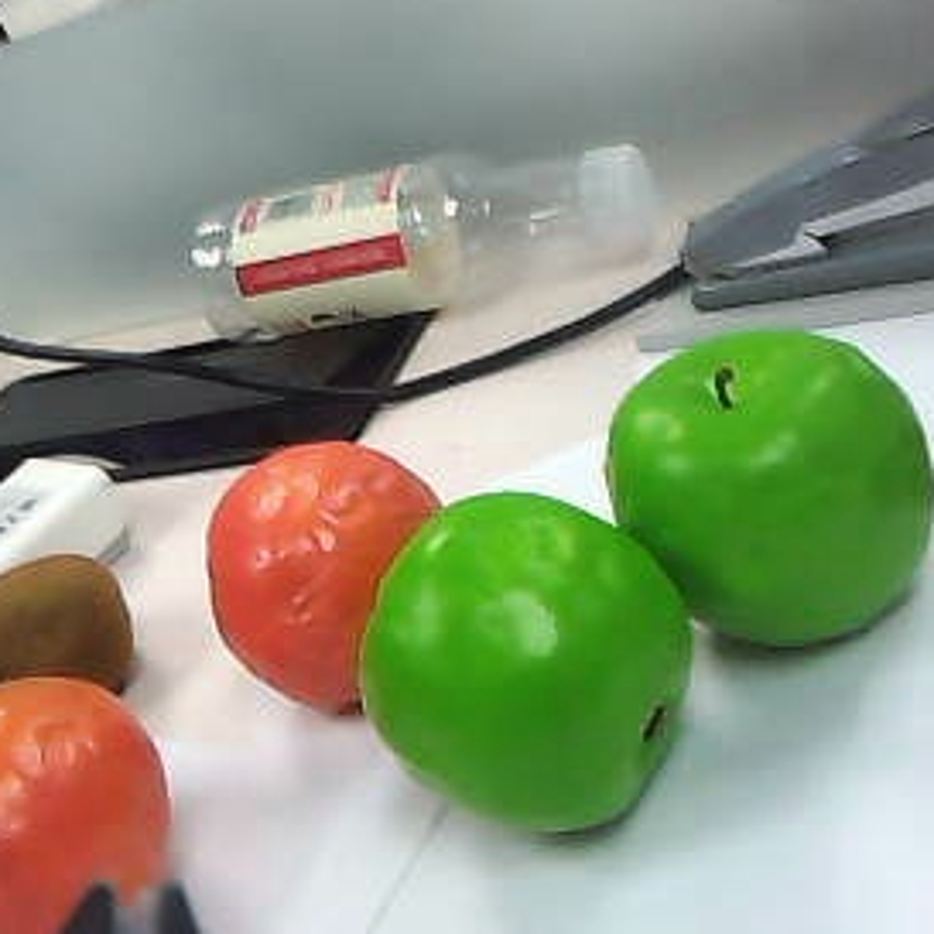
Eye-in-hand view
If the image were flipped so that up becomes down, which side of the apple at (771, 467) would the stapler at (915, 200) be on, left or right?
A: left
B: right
B: right
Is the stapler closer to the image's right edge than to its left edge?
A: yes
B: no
A: yes
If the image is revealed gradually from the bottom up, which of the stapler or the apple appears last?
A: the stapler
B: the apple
A: the stapler
